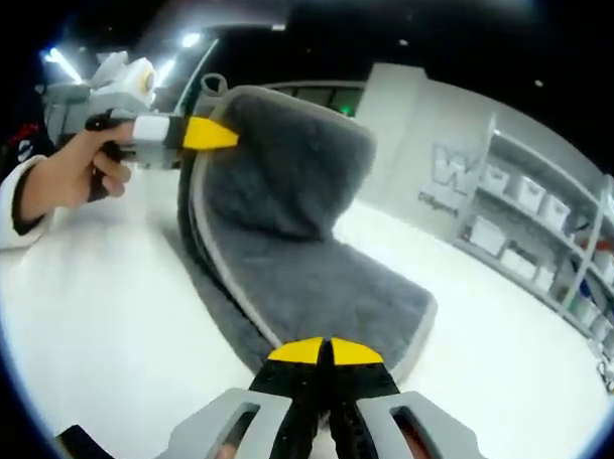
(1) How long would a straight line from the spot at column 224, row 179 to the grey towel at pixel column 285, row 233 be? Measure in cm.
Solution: 8.6 cm
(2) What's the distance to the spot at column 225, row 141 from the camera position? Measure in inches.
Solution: 6.3 in
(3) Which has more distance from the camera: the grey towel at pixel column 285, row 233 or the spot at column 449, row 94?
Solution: The spot at column 449, row 94
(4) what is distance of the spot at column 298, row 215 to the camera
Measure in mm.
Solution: 228 mm
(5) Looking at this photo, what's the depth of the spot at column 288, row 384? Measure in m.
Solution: 0.065 m
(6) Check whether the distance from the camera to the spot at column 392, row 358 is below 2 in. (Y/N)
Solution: N
